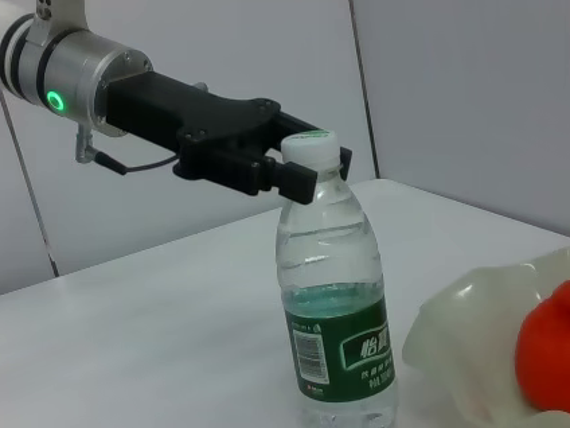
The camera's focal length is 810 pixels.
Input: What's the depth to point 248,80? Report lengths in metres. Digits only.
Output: 0.943
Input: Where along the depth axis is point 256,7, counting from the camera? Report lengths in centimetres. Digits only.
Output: 92.5
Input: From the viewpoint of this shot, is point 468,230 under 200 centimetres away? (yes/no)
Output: yes
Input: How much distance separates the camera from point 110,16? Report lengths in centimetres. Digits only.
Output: 87.5
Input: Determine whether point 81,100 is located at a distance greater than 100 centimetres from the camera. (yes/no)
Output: no
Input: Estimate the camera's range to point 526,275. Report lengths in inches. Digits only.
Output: 21.7
